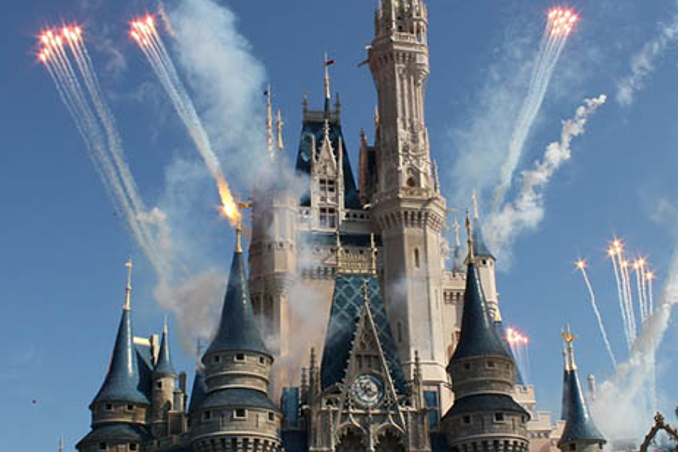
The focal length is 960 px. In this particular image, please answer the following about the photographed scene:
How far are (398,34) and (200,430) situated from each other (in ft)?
110

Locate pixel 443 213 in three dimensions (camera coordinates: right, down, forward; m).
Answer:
(7.48, -0.88, 68.52)

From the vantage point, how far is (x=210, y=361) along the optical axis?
5347 cm

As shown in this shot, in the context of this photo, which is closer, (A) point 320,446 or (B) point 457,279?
(A) point 320,446

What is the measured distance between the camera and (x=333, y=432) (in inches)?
2039

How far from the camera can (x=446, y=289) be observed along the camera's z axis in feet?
234

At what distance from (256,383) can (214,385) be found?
225 cm

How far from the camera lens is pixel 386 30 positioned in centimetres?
7074

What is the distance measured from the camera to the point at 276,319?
213 feet

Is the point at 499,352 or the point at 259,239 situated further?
the point at 259,239

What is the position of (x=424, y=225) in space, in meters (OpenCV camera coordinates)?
(6.00, -0.04, 67.16)

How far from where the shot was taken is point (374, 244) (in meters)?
69.4

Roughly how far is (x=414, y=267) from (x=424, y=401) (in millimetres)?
12043

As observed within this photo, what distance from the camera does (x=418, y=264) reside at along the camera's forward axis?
65541mm

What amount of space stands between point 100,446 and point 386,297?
21230mm

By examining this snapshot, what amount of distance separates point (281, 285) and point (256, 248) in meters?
3.85

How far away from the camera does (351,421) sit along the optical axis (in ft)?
171

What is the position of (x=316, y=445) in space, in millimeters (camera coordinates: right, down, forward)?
(-1220, 11807, 51616)

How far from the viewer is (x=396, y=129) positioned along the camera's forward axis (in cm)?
6817

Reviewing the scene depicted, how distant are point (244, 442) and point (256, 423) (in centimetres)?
137

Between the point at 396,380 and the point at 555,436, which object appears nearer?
the point at 396,380
